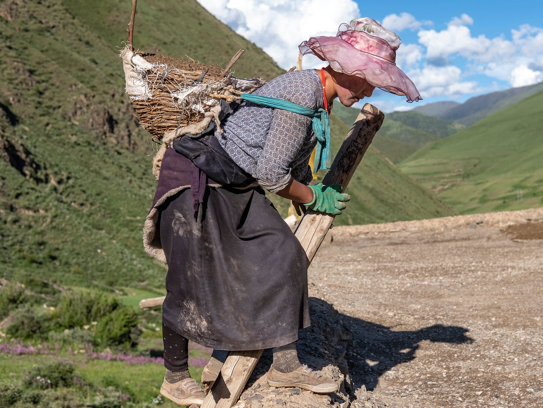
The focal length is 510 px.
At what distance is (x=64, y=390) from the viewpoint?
20.5ft

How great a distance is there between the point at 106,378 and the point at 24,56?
75.3ft

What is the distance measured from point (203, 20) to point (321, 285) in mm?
43050

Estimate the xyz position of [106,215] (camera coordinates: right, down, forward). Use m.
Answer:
(-6.64, 0.45, 20.80)

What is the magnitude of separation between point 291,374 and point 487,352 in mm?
2598

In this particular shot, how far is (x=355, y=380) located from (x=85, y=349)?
260 inches

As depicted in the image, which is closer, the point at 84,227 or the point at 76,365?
the point at 76,365

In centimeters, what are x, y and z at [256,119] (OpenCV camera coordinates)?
(-7, -42, 258)

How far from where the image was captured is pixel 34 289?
41.5 feet

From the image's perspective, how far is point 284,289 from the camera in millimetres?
2653

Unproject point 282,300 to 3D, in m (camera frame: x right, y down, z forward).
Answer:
(0.06, 0.50, 2.65)

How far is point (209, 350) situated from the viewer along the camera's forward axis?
11254 mm

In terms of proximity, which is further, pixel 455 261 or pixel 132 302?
pixel 132 302

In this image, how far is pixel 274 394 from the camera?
2.92 metres

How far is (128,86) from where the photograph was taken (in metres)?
2.74

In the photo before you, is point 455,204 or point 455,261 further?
point 455,204

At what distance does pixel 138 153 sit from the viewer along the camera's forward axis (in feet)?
89.8

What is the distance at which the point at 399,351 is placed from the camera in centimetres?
489

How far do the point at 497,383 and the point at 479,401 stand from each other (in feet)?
1.45

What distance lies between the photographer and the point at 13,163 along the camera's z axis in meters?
19.2

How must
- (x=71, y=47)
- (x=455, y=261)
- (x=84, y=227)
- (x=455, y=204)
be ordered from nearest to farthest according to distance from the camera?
1. (x=455, y=261)
2. (x=84, y=227)
3. (x=71, y=47)
4. (x=455, y=204)

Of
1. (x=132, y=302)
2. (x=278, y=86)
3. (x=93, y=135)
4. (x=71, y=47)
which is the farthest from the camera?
(x=71, y=47)

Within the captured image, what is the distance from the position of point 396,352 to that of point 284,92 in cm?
324
